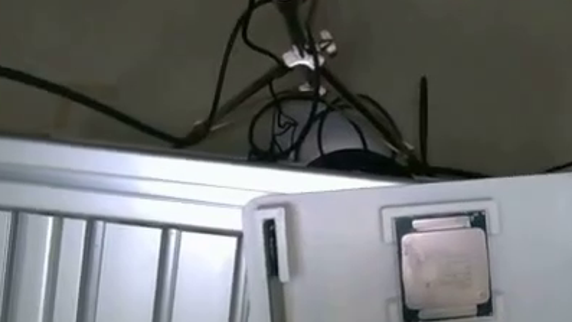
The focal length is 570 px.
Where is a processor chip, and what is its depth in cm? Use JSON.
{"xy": [441, 247], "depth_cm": 27.6}
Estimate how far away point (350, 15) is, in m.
1.17
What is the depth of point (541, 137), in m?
1.17
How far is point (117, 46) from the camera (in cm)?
114.9
